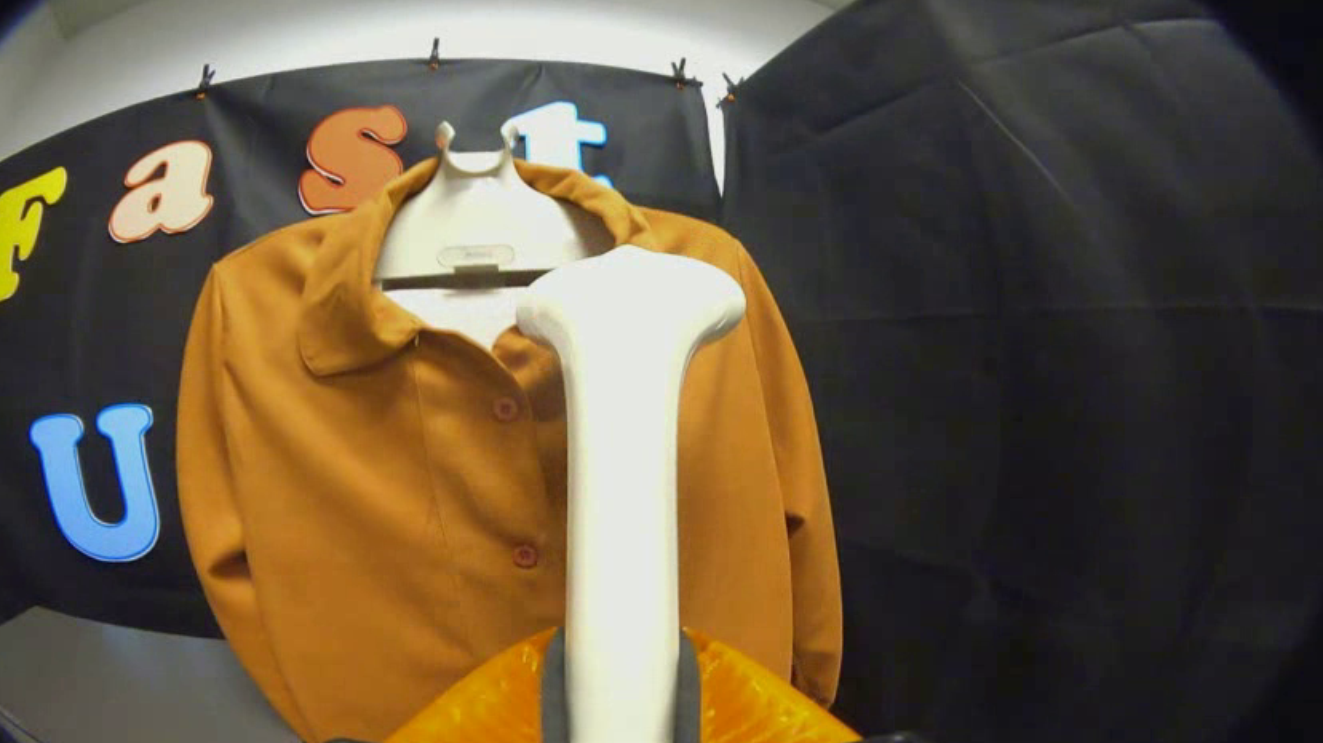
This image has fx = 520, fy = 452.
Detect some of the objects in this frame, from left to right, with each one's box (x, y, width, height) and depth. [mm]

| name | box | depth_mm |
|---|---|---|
| red letter | [299, 105, 108, 109] | 764 |
| white garment hanger | [374, 121, 240, 168] | 324 |
| blue letter | [511, 101, 101, 86] | 928 |

